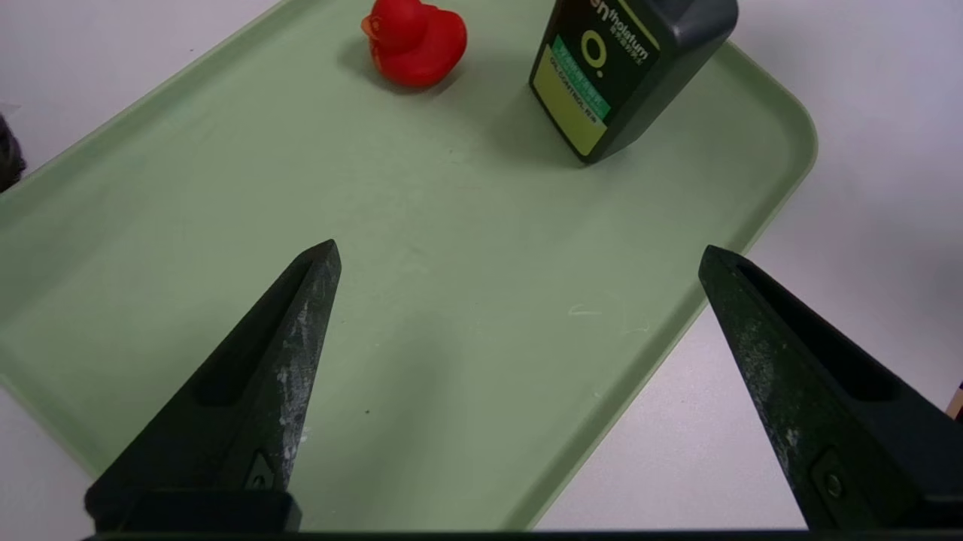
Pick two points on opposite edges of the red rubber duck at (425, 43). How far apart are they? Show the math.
Real size: about 4.9 cm
Edge pixels: (369, 43), (466, 43)
Size in the image = 466 - 369 = 97 px
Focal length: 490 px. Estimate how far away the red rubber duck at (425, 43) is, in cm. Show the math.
Distance from the camera = focal length * real size / size in the image = 490 * 4.9 / 97 = 24.8 cm
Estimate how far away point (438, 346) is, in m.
0.23
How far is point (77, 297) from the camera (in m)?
0.22
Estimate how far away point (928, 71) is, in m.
0.32
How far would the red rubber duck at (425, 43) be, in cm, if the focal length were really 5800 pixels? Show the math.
Distance from the camera = focal length * real size / size in the image = 5800 * 4.9 / 97 = 293.0 cm
